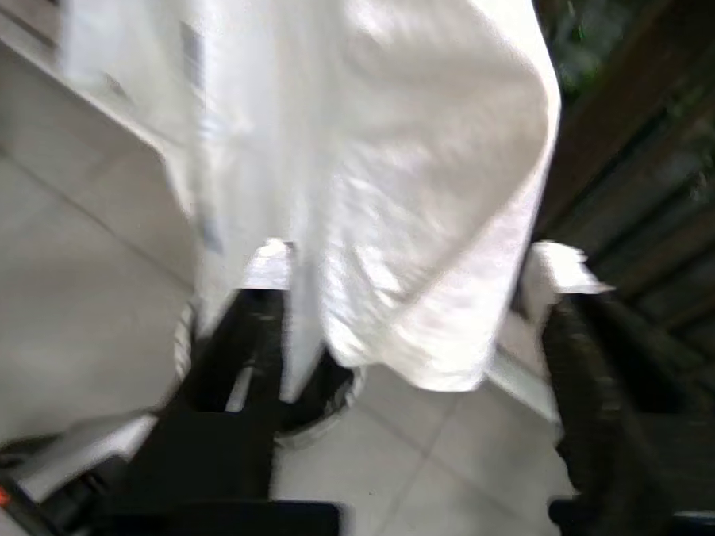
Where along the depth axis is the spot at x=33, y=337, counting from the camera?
About 1.20 m from the camera.
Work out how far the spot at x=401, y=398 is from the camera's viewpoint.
Around 1.32 m.
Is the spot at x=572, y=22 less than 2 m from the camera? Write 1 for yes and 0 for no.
1
